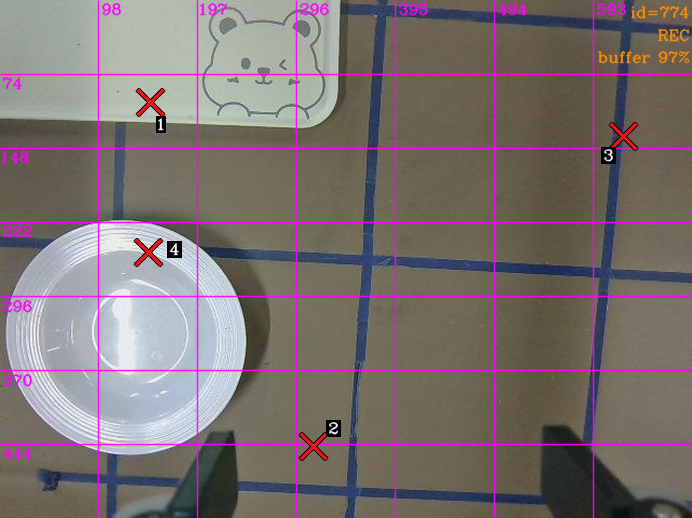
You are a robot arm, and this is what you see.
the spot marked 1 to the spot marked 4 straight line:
0.146 m
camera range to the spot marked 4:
0.466 m
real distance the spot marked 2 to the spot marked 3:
0.437 m
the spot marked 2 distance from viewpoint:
0.509 m
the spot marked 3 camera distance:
0.489 m
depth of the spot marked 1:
0.478 m
